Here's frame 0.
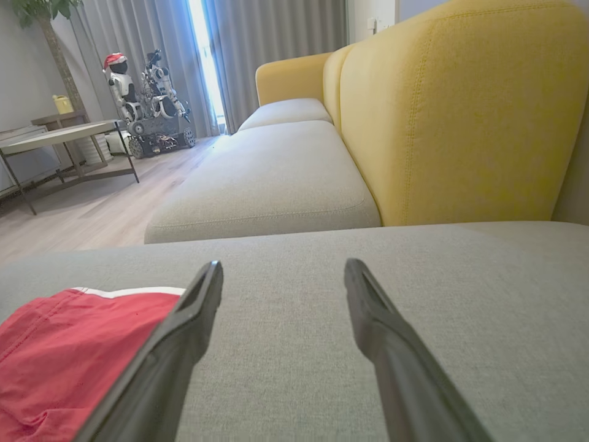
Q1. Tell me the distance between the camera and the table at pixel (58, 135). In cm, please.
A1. The camera's distance to the table at pixel (58, 135) comes out to 192.0 cm.

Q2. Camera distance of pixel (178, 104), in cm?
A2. Relative to the camera, pixel (178, 104) sits at a depth of 331.7 cm.

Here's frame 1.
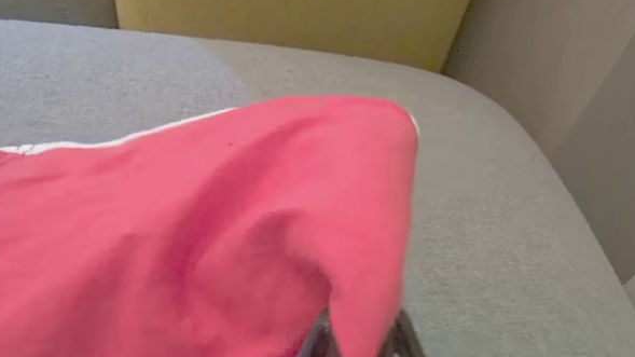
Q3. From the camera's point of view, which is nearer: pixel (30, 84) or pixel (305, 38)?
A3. Between pixel (30, 84) and pixel (305, 38), the lens is nearest to pixel (30, 84).

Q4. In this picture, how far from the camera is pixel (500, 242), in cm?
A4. The camera sees pixel (500, 242) at a depth of 28.4 cm.

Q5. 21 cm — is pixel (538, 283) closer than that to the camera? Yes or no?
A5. no

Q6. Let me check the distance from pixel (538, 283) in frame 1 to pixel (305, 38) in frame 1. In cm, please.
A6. The Euclidean distance from pixel (538, 283) in frame 1 to pixel (305, 38) in frame 1 measures 30.9 cm.

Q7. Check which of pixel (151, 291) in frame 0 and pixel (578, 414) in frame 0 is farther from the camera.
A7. Measured from the camera, the farther of pixel (151, 291) in frame 0 and pixel (578, 414) in frame 0 is pixel (151, 291) in frame 0.

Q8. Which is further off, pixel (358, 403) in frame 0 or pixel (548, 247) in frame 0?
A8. Looking at pixel (358, 403) in frame 0 and pixel (548, 247) in frame 0, the one further back is pixel (548, 247) in frame 0.

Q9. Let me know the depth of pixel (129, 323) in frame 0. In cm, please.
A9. The distance between the lens and pixel (129, 323) in frame 0 is 26.8 cm.

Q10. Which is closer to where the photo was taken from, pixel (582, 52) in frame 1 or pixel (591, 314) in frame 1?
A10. Between pixel (582, 52) in frame 1 and pixel (591, 314) in frame 1, the one that comes first in depth is pixel (591, 314) in frame 1.

